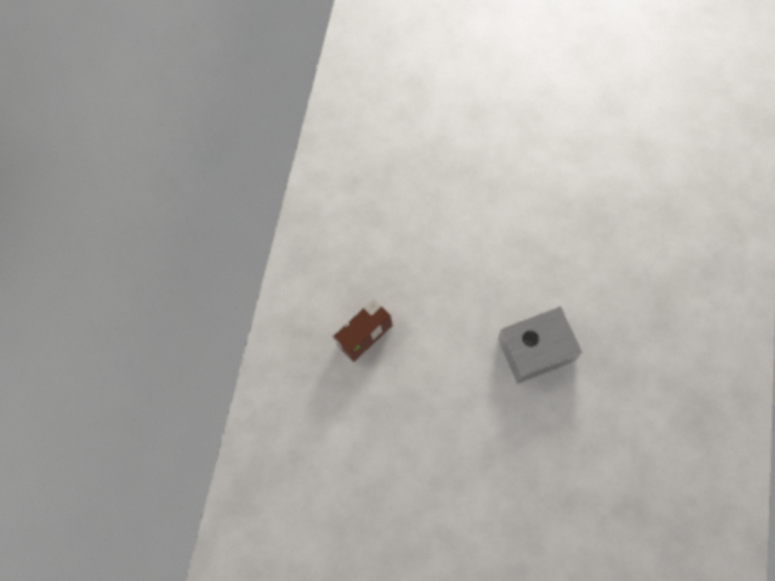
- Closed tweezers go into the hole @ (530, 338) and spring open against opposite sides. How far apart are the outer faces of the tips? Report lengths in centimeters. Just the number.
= 2
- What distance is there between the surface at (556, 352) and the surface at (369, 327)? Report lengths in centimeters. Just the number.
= 24
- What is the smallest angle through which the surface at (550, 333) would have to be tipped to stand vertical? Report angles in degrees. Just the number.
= 90
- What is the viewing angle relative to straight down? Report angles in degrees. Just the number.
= 20
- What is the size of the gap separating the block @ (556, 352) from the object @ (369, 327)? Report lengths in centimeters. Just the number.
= 14
